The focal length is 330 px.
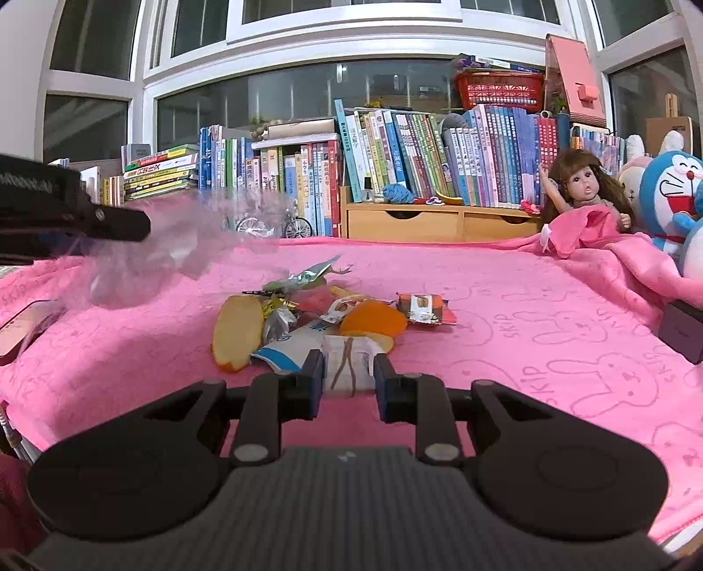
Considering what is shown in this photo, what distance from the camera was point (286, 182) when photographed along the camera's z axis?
742 millimetres

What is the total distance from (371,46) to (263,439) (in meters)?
0.951

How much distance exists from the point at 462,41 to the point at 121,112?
1.106 m

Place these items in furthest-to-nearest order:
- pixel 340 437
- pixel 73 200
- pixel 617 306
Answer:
pixel 617 306, pixel 340 437, pixel 73 200

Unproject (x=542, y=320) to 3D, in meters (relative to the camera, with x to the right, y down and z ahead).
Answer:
(0.205, 0.043, 0.301)

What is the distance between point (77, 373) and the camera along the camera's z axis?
0.688ft

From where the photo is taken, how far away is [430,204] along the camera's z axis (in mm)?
672

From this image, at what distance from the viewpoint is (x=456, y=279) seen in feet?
1.463

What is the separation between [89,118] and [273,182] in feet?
2.326

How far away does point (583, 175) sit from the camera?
18.46 inches

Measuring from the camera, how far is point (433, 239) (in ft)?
2.206

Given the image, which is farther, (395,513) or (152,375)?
(152,375)

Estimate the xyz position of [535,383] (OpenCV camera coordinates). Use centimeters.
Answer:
(13.9, 7.6, 20.6)

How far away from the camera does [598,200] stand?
1.536ft

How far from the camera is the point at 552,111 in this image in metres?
0.600

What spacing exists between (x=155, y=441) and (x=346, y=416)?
15.0 centimetres

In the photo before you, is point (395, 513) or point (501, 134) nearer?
point (395, 513)

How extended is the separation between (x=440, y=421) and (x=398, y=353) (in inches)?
7.76

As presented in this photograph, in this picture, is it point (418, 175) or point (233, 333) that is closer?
point (233, 333)

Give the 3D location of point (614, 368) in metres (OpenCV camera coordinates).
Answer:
(0.225, 0.075, 0.201)

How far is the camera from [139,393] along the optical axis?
0.199 metres

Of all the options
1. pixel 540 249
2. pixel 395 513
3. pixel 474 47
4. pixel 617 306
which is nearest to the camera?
pixel 395 513

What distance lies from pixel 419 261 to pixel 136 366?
0.439m
